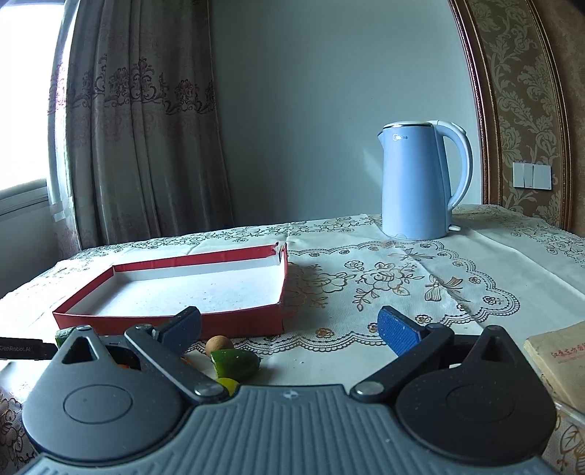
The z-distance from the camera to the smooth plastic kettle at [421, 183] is 465 millimetres.
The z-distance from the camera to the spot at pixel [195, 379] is 61 millimetres.
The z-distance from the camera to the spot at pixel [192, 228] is 1274 millimetres.
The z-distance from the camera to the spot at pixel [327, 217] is 1222 millimetres.
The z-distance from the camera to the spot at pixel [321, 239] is 555 millimetres.
